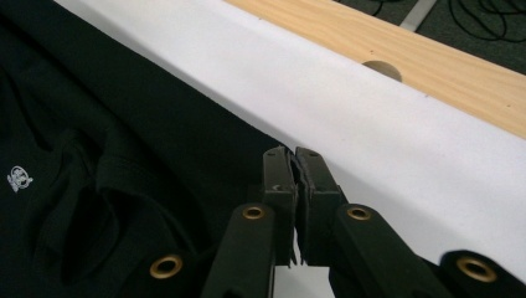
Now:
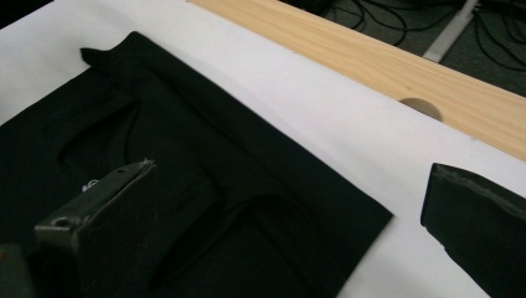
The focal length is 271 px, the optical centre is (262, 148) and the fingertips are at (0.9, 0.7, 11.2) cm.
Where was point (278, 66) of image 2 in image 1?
[243, 32]
